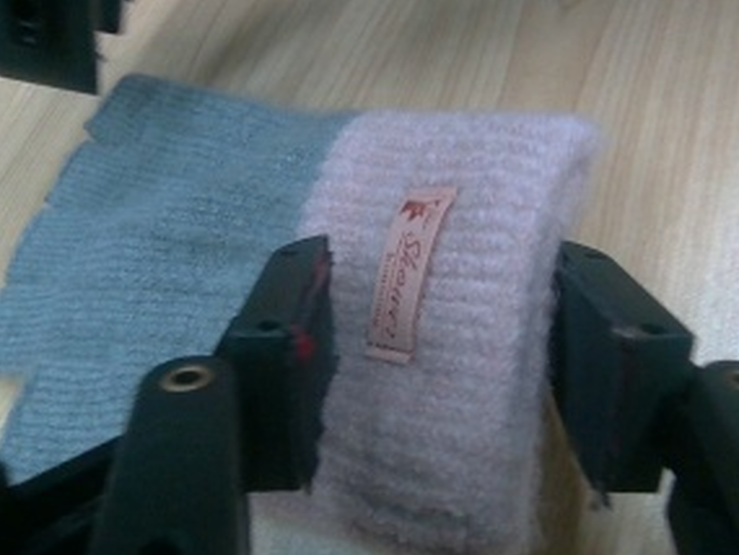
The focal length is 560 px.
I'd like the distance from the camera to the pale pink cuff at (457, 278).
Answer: ~9.3 centimeters
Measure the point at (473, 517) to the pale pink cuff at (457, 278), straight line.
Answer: ~3.7 centimeters
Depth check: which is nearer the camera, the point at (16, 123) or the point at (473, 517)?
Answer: the point at (473, 517)
